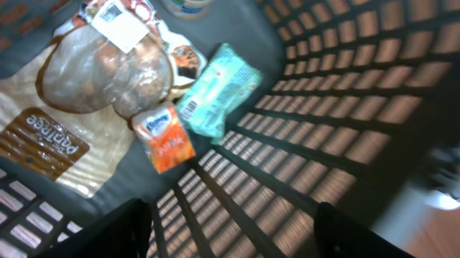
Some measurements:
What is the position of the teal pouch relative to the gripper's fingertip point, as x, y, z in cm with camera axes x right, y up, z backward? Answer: (-0.1, 9.7, -20.8)
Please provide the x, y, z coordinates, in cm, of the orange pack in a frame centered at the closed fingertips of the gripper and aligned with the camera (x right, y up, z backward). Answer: (-8.2, 3.8, -16.7)
